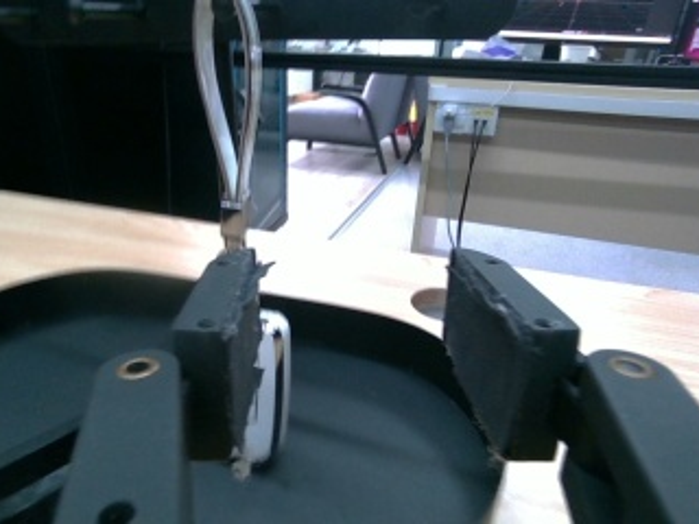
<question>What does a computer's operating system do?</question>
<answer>It manages the computer's hardware and lets other programs run on it.</answer>
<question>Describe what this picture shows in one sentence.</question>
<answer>A robot gripper is over a round-edged tray on a wooden table, with an armchair and a desk in the room behind it.</answer>
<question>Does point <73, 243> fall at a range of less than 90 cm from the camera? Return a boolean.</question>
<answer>True</answer>
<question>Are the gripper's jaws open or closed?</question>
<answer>The gripper's jaws are open.</answer>
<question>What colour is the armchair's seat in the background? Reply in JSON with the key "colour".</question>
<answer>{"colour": "grey"}</answer>
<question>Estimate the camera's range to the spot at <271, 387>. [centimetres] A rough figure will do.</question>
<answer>18</answer>
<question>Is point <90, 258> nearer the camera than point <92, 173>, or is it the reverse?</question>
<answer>point <90, 258></answer>
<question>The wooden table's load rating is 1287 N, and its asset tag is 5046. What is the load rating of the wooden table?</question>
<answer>The wooden table's load rating is 1287 N.</answer>
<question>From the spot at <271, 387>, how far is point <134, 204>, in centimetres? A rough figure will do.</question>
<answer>147</answer>
